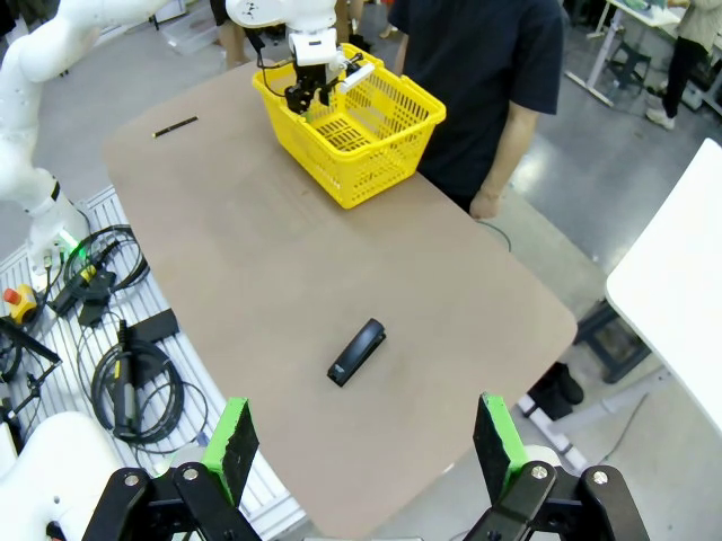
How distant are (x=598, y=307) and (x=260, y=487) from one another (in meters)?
1.62

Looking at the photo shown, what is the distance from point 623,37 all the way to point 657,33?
1061mm

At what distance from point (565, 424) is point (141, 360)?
137.9 centimetres

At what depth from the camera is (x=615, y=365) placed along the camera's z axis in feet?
4.96

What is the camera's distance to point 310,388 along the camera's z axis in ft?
2.12

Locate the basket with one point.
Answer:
(371, 141)

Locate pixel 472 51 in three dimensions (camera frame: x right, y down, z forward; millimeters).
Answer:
(235, -488, 757)

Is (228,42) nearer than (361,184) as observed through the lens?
No

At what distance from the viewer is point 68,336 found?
0.82 m

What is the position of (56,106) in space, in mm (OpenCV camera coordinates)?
(-2580, -1470, 2544)

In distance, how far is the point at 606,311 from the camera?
1489 mm

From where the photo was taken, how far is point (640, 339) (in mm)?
1566

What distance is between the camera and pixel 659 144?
8.296ft

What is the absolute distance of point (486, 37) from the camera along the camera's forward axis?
28.13 inches

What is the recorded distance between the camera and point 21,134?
612 mm

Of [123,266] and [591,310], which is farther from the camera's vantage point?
[591,310]

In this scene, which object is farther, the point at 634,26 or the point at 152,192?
the point at 634,26

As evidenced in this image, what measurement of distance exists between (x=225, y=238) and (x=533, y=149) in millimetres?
2187
